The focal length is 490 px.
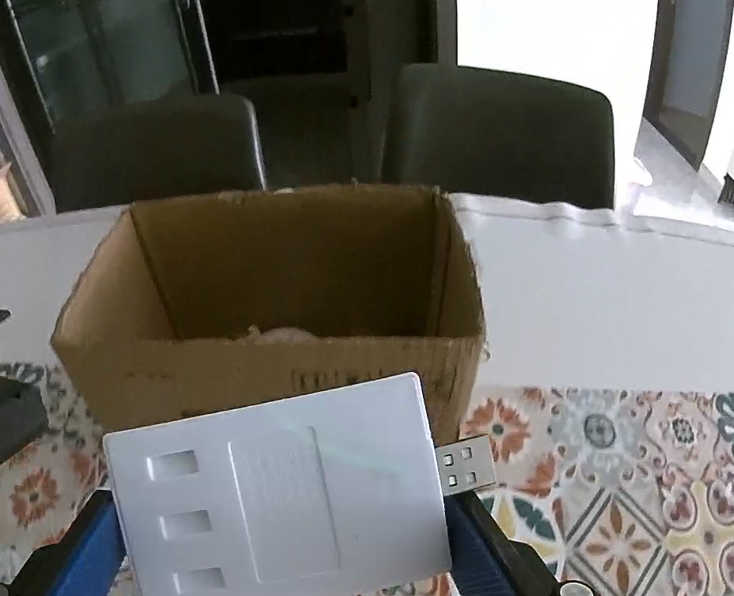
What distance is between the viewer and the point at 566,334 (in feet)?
1.44

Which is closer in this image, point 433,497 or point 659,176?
point 433,497

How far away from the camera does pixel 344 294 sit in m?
0.39

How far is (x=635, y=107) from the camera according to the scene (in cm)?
128.0

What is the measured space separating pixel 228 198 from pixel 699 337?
18.91 inches

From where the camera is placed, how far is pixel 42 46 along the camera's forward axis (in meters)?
1.25

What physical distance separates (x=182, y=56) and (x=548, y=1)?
1.09 m

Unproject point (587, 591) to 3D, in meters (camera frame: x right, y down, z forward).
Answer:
(0.043, 0.050, 0.070)

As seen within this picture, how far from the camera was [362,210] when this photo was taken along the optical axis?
0.34m

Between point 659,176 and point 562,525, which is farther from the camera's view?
point 659,176

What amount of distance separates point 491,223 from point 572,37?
994 mm

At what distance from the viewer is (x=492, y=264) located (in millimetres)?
512

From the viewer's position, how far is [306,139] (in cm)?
236.7

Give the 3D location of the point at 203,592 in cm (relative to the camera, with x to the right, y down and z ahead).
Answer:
(-3.5, 6.5, 9.0)

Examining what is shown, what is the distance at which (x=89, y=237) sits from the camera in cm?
58.0

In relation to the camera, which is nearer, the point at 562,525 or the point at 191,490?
the point at 191,490

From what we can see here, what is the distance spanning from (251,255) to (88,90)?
1.51 meters

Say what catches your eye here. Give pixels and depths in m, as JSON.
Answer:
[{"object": "cardboard box", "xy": [291, 266], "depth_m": 0.370}, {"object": "white hub", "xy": [274, 502], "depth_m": 0.097}]
